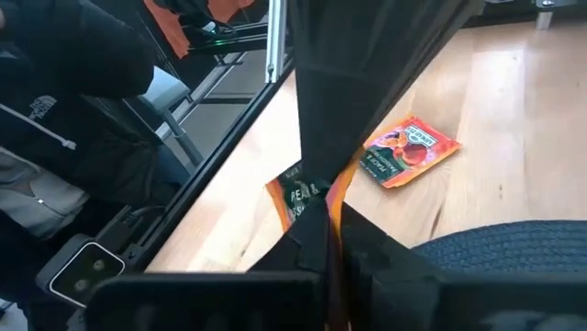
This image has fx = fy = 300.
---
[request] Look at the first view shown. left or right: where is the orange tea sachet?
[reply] right
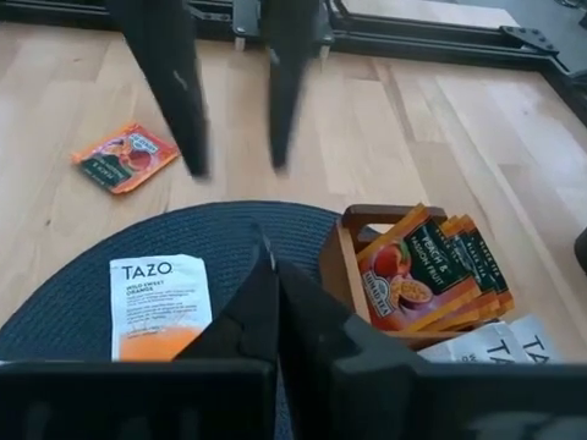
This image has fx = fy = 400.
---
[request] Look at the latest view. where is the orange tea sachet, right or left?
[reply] left
